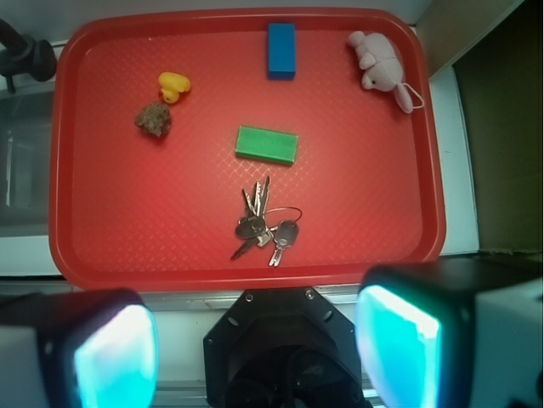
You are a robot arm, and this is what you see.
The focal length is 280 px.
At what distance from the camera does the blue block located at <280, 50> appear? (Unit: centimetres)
29.8
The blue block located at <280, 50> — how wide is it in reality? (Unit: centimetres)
3.0
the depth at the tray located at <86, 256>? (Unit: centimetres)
28.3
